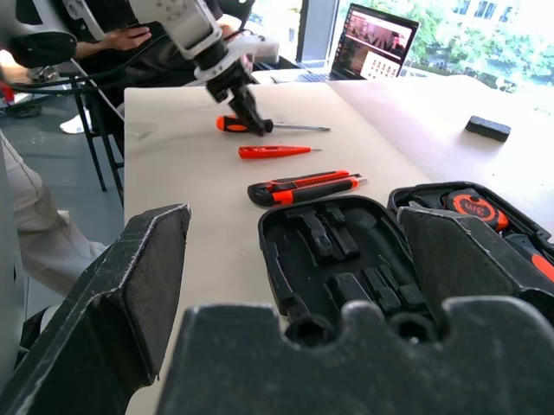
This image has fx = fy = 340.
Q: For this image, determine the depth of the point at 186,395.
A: ~1.7 inches.
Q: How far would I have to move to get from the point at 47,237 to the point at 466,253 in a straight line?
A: ~38.2 inches.
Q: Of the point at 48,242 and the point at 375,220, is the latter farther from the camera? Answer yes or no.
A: No.
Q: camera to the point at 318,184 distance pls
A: ~15.3 inches.
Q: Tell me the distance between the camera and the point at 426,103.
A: ~24.6 inches.
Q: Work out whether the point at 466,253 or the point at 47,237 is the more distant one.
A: The point at 47,237.
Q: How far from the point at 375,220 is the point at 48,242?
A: ~32.6 inches.
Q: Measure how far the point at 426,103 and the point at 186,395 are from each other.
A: ~27.0 inches.
